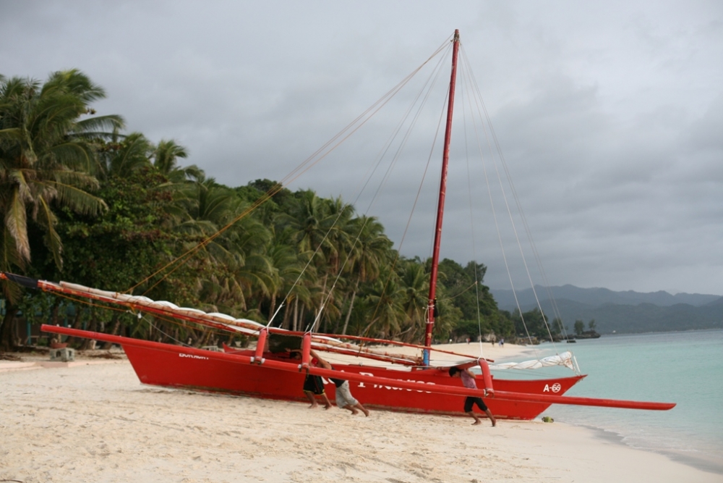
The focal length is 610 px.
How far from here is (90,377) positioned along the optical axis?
46.3 ft

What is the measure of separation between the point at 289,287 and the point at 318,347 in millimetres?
24249

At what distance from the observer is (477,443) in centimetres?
884

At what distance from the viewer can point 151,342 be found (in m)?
10.1

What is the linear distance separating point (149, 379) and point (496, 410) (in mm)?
6790

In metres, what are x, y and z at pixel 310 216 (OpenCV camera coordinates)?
(-3.52, -1.70, 42.19)

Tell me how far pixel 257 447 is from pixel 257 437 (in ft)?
1.78

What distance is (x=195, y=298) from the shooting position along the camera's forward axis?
22.6m

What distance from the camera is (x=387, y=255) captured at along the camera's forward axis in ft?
165

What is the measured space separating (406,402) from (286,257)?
82.1ft

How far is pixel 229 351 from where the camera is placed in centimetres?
1322

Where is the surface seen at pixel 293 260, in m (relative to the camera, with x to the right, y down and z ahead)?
(-4.12, 1.13, 36.84)

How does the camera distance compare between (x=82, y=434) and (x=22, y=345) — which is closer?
(x=82, y=434)

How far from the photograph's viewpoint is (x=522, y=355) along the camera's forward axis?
5925 cm

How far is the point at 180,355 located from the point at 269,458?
19.6ft

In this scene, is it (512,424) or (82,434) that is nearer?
(82,434)

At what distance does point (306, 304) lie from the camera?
134ft

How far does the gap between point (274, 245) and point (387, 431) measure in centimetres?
3220

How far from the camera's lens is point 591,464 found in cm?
823

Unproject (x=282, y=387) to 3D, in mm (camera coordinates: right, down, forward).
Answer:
(-1518, 2786, 11719)

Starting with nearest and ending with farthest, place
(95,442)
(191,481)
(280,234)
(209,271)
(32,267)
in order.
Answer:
(191,481) < (95,442) < (32,267) < (209,271) < (280,234)

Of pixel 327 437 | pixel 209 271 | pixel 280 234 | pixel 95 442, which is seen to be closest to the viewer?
pixel 95 442

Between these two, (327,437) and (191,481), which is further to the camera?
(327,437)
